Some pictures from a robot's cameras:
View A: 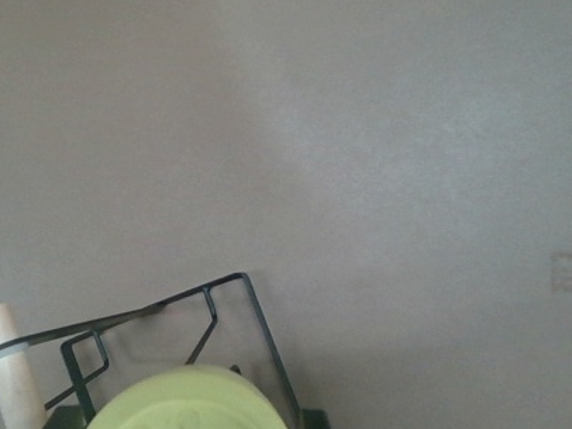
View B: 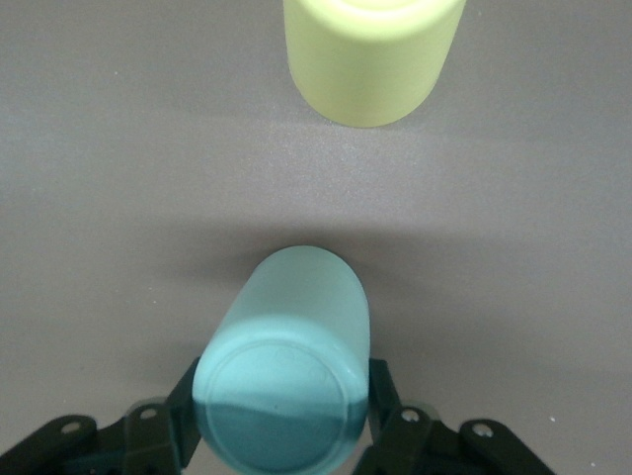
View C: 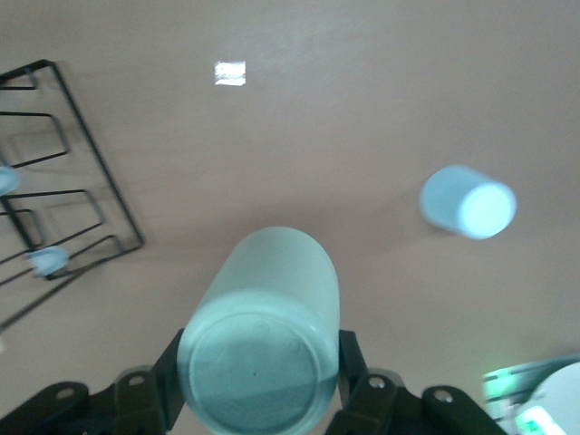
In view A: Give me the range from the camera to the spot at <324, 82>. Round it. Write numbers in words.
thirty-five centimetres
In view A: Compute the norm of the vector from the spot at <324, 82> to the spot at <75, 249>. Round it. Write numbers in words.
twenty centimetres
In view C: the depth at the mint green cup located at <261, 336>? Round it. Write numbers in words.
eleven centimetres
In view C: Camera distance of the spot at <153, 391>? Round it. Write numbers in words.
eleven centimetres
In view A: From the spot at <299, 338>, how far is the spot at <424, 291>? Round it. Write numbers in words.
eight centimetres
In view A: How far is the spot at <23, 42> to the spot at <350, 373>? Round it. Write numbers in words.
thirty-one centimetres
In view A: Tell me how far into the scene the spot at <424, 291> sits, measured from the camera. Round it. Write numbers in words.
thirty-three centimetres
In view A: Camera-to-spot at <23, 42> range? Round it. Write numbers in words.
thirty-seven centimetres
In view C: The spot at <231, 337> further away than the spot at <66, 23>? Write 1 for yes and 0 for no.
0
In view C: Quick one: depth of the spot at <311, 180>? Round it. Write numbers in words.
forty-two centimetres
